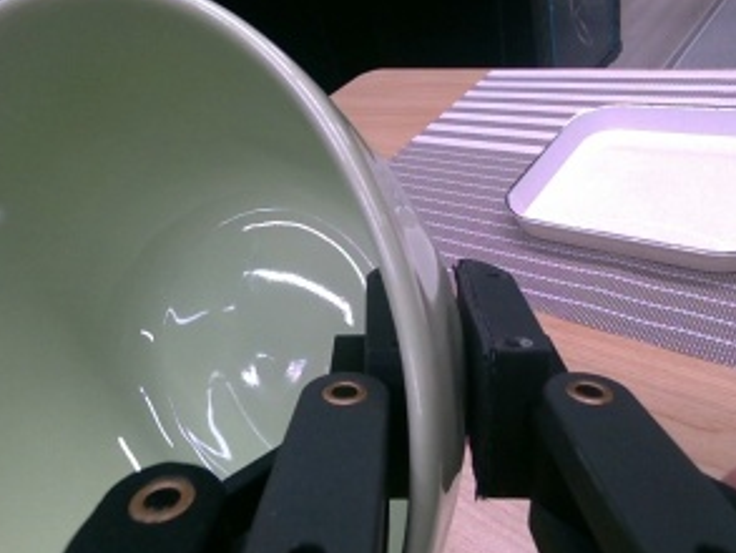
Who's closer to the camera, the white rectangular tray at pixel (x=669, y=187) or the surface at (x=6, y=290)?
surface at (x=6, y=290)

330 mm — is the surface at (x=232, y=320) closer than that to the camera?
Yes.

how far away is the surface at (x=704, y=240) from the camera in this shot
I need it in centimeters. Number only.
28.8

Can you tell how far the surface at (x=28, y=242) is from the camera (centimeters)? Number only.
16.8

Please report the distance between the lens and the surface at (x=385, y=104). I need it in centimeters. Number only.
56.7

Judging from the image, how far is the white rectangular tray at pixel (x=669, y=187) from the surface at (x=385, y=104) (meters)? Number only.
0.316

